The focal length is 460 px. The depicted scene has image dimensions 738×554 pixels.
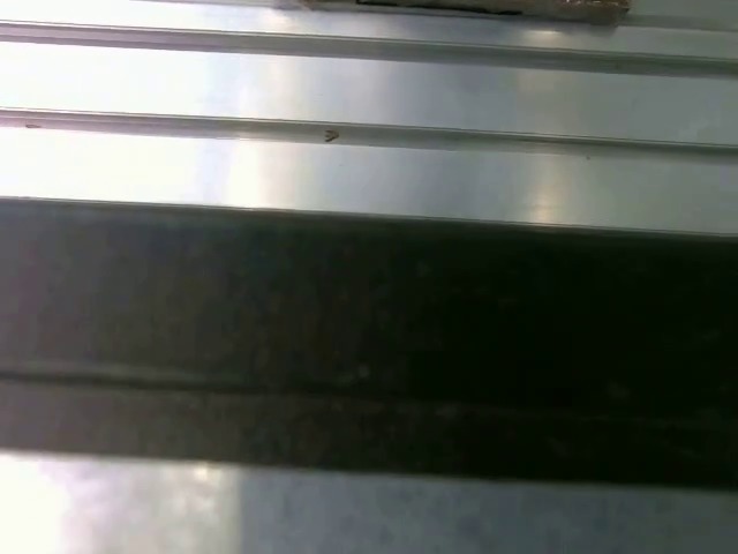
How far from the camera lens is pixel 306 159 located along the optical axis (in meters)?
0.20

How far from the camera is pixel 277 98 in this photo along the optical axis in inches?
7.95

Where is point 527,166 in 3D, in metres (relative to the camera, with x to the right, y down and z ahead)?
(0.071, -0.051, 0.202)

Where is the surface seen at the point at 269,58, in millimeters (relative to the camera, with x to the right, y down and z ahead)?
(-43, -100, 203)

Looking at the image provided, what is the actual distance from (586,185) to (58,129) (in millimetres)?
234

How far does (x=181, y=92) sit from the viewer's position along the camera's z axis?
202 millimetres

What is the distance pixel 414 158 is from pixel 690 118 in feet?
0.41

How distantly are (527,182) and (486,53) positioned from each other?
0.06 meters

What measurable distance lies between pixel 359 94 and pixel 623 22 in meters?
0.12

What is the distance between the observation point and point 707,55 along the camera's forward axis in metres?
0.20

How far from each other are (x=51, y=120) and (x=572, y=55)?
0.23 meters

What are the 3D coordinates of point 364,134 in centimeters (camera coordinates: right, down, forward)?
(-0.1, -6.6, 20.5)

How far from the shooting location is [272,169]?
20.1 cm

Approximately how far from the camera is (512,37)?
203 millimetres

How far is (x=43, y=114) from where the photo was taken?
0.20 m

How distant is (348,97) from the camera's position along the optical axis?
20.2 cm

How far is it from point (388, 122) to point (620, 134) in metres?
0.10

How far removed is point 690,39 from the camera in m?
0.20
